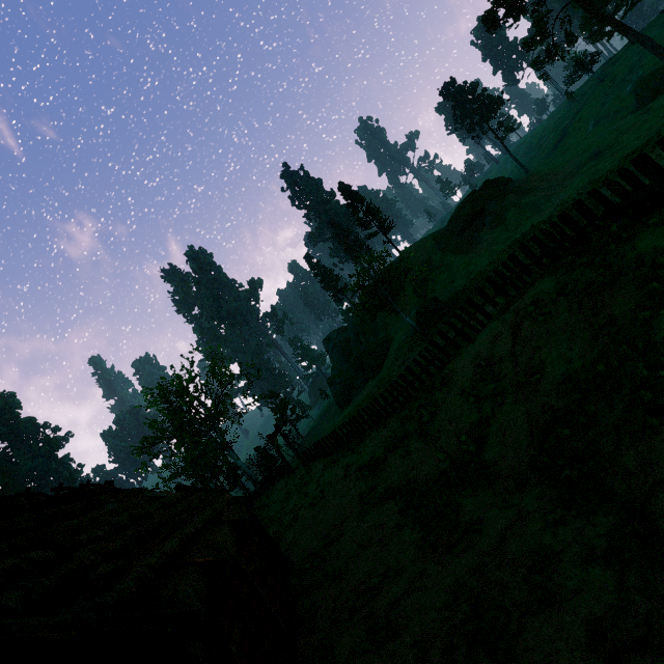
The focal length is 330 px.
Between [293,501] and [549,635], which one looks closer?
[549,635]

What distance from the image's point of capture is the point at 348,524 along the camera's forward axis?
13.8m

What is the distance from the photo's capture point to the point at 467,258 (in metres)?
41.7

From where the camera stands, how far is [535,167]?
62.2 metres

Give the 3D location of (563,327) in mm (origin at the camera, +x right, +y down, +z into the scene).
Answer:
(5336, -107, 7641)

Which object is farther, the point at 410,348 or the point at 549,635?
the point at 410,348

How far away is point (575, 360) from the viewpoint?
23.4 feet

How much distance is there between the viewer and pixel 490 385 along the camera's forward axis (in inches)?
397

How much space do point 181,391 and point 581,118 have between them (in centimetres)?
7491

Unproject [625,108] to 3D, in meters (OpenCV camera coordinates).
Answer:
(38.51, -29.38, 43.62)

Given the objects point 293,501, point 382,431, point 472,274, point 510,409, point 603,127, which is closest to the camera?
point 510,409

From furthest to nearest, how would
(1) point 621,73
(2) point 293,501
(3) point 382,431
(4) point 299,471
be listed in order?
(1) point 621,73 > (4) point 299,471 > (2) point 293,501 > (3) point 382,431

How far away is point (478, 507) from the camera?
318 inches

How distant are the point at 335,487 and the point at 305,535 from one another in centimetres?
267

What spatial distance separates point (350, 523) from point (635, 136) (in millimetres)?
41983

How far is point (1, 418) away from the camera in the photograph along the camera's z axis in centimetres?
7694

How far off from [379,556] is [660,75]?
5547 cm

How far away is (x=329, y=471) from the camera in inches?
779

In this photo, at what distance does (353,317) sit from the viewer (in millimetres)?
64625

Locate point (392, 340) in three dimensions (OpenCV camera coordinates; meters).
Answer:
(8.44, 1.23, 46.19)

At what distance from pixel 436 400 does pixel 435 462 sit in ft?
7.97

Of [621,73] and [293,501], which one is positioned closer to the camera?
[293,501]

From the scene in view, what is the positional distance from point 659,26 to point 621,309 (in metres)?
75.7
